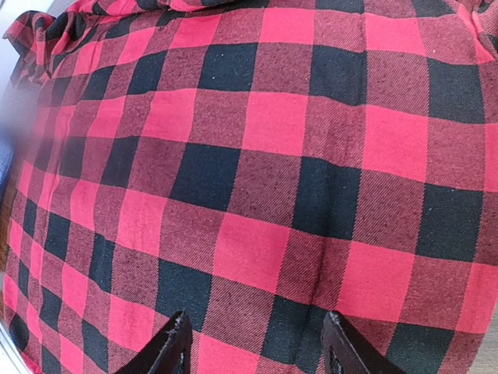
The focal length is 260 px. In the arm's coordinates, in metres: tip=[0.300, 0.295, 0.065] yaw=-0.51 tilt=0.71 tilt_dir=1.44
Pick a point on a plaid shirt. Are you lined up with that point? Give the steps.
Plaid shirt: at (257, 165)
Going straight down, the gripper lands at: (284, 302)
Offset right in the image ≈ -0.013 m
Offset up in the image ≈ 0.080 m
Image right, in the arm's axes = (cos(yaw), sin(yaw)) = (cos(-0.51), sin(-0.51)) = (0.873, -0.488)
Image up, in the arm's axes = (-sin(yaw), cos(yaw)) = (0.488, 0.873)
Move = offset right * image right + offset up * image up = -0.013 * (0.873, -0.488) + 0.080 * (0.488, 0.873) = (0.028, 0.076) m
New position = tip + move = (0.300, 0.295) + (0.028, 0.076) = (0.328, 0.371) m
Length of the move = sqrt(0.028^2 + 0.076^2) = 0.081 m
Lined up (within 0.02 m)? 0.081 >= 0.02, so no
